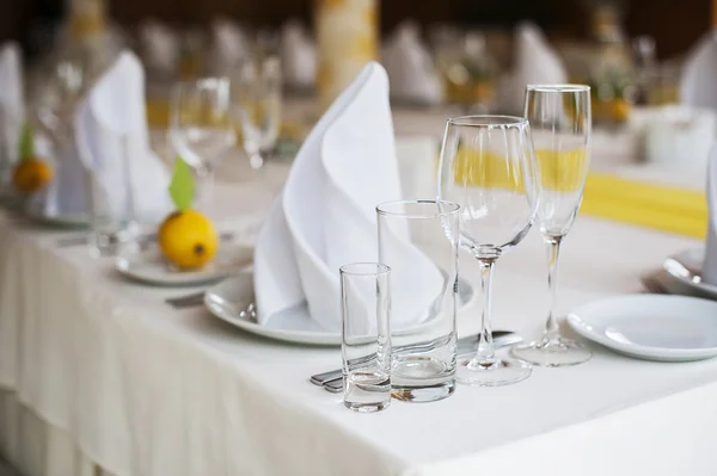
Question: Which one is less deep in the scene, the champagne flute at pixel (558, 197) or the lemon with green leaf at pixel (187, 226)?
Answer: The champagne flute

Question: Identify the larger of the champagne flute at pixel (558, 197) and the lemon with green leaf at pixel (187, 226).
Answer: The champagne flute

